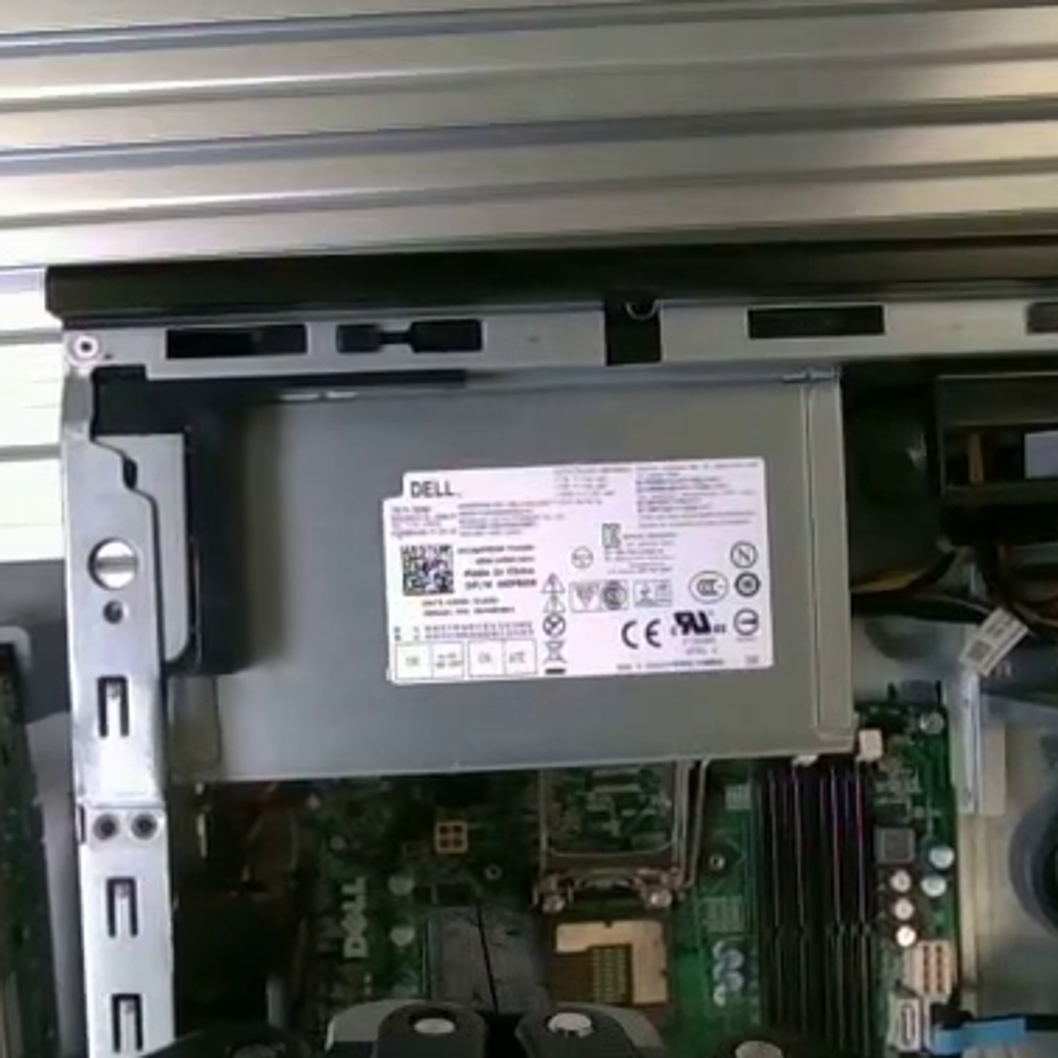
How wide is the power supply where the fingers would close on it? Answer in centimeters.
7.7
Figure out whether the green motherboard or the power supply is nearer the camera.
power supply
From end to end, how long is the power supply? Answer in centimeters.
12.1
